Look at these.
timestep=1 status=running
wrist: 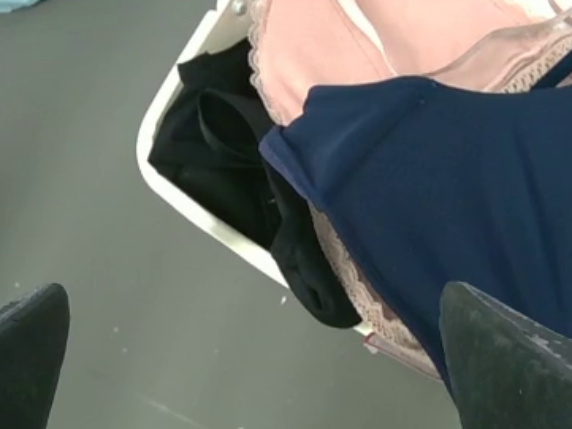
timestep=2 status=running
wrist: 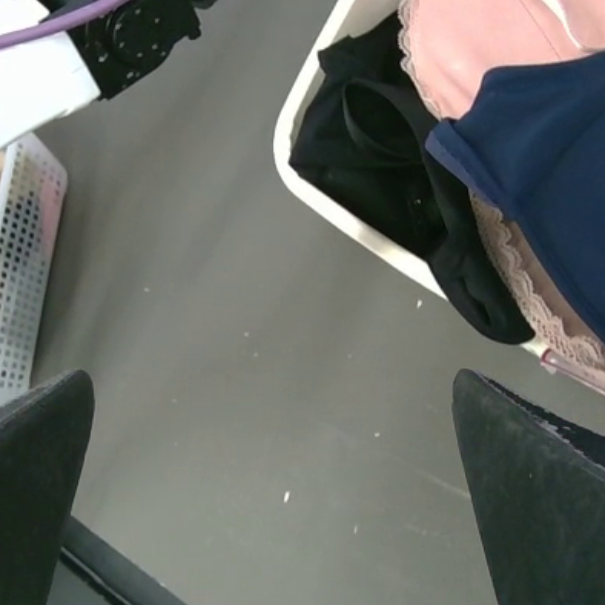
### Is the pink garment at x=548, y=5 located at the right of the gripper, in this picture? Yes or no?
Yes

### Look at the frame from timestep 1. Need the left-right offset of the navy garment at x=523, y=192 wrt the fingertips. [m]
0.108 right

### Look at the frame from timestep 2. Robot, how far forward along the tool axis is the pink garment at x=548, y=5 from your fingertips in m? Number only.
0.191

